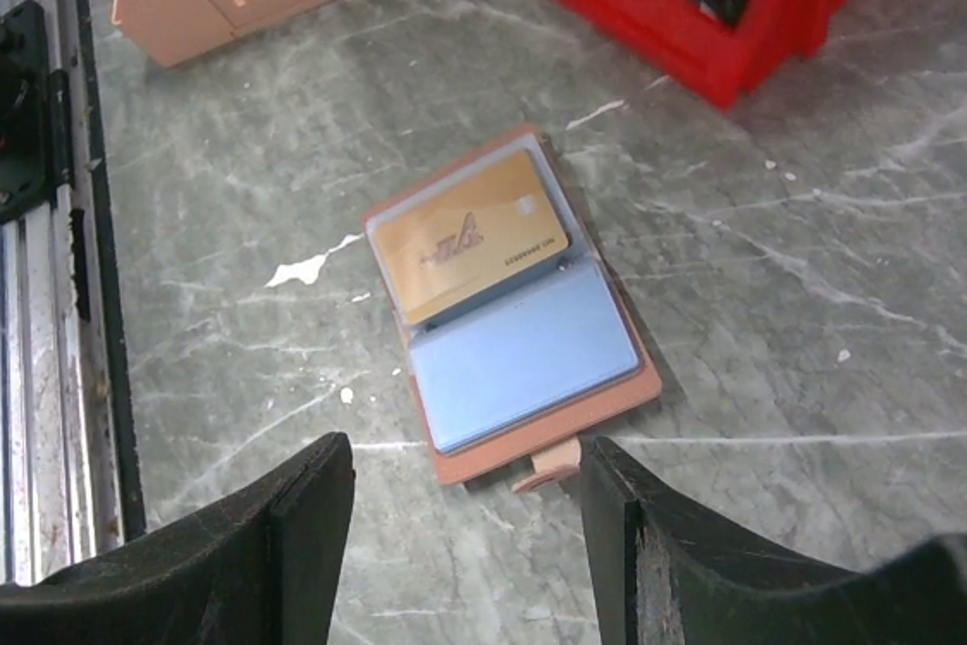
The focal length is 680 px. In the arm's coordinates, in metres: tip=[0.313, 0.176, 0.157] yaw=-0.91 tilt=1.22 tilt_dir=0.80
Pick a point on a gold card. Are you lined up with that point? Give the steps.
Gold card: at (472, 234)
Spot straight below the gripper: (603, 510)
Offset right in the image ≈ -0.054 m
Offset up in the image ≈ 0.129 m
Image right, in the arm's axes = (cos(yaw), sin(yaw)) = (cos(-0.91), sin(-0.91)) = (0.614, -0.790)
Image up, in the arm's axes = (-sin(yaw), cos(yaw)) = (0.790, 0.614)
Move = offset right * image right + offset up * image up = -0.054 * (0.614, -0.790) + 0.129 * (0.790, 0.614) = (0.069, 0.122) m
New position = tip + move = (0.313, 0.176) + (0.069, 0.122) = (0.382, 0.298) m
Length of the move = sqrt(0.069^2 + 0.122^2) = 0.140 m
Lined up (within 0.02 m)? 0.140 >= 0.02, so no
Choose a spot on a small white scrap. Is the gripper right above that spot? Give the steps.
Small white scrap: at (298, 274)
Spot straight below the gripper: (603, 510)
Offset right in the image ≈ -0.164 m
Offset up in the image ≈ 0.133 m
Image right, in the arm's axes = (cos(yaw), sin(yaw)) = (cos(-0.91), sin(-0.91)) = (0.614, -0.790)
Image up, in the arm's axes = (-sin(yaw), cos(yaw)) = (0.790, 0.614)
Move = offset right * image right + offset up * image up = -0.164 * (0.614, -0.790) + 0.133 * (0.790, 0.614) = (0.004, 0.211) m
New position = tip + move = (0.313, 0.176) + (0.004, 0.211) = (0.317, 0.387) m
Length of the move = sqrt(0.004^2 + 0.211^2) = 0.211 m
Lined up (within 0.02 m)? 0.211 >= 0.02, so no
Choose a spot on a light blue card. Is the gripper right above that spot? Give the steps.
Light blue card: at (520, 365)
Spot straight below the gripper: (603, 510)
Offset right in the image ≈ -0.032 m
Offset up in the image ≈ 0.063 m
Image right, in the arm's axes = (cos(yaw), sin(yaw)) = (cos(-0.91), sin(-0.91)) = (0.614, -0.790)
Image up, in the arm's axes = (-sin(yaw), cos(yaw)) = (0.790, 0.614)
Move = offset right * image right + offset up * image up = -0.032 * (0.614, -0.790) + 0.063 * (0.790, 0.614) = (0.030, 0.064) m
New position = tip + move = (0.313, 0.176) + (0.030, 0.064) = (0.343, 0.240) m
Length of the move = sqrt(0.030^2 + 0.064^2) = 0.071 m
Lined up (within 0.02 m)? 0.071 >= 0.02, so no
